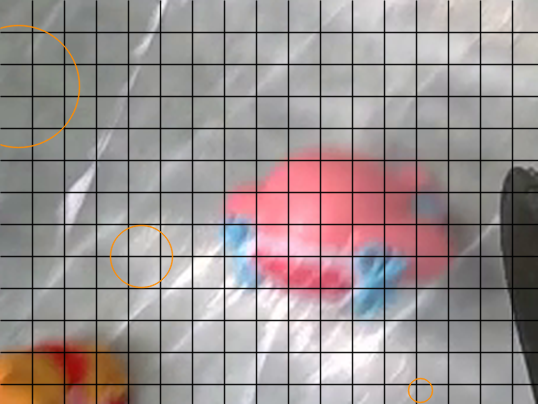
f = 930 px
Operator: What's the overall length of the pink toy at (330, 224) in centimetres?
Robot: It's 5.6cm long.
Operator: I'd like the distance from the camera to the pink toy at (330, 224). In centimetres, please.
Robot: Around 21.5cm.
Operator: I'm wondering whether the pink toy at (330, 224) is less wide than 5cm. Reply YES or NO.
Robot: YES
